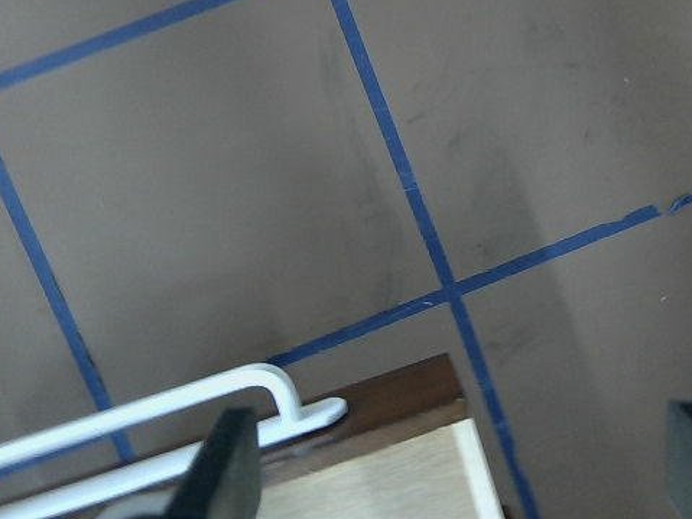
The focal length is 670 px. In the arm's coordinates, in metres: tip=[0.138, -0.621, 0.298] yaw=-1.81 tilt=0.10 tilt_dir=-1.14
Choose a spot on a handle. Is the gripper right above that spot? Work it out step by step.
Handle: pixel (296, 418)
Where the gripper would land: (393, 244)
Error right in the picture ≈ -0.053 m
Error up in the picture ≈ -0.059 m
Picture right, in the arm's axes = (cos(yaw), sin(yaw)) = (cos(-1.81), sin(-1.81)) = (-0.237, -0.972)
Picture up, in the arm's axes = (-sin(yaw), cos(yaw)) = (0.972, -0.237)
Move = error right × picture right + error up × picture up = -0.053 × (-0.237, -0.972) + (-0.059) × (0.972, -0.237) = (-0.045, 0.065) m
Target = tip + move = (0.138, -0.621) + (-0.045, 0.065) = (0.093, -0.556) m
Distance to move = √((-0.045)² + 0.065²) = 0.079 m
Lined up (within 0.02 m)? 0.079 ≥ 0.02, so no
